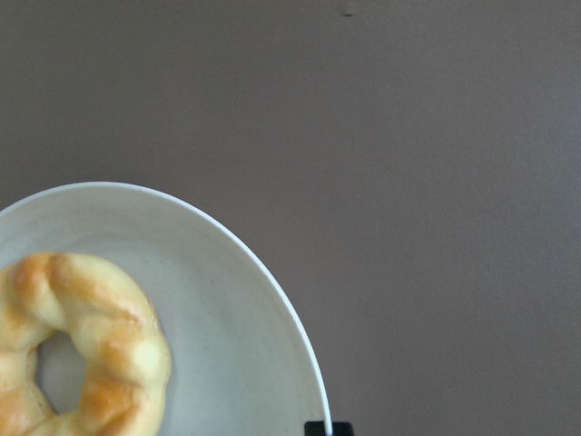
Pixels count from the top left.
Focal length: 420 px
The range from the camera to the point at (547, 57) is 17.4 cm.
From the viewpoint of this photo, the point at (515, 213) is 17.1 cm away.
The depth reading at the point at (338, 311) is 18.1 cm.
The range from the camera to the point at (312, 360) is 17.8 cm.
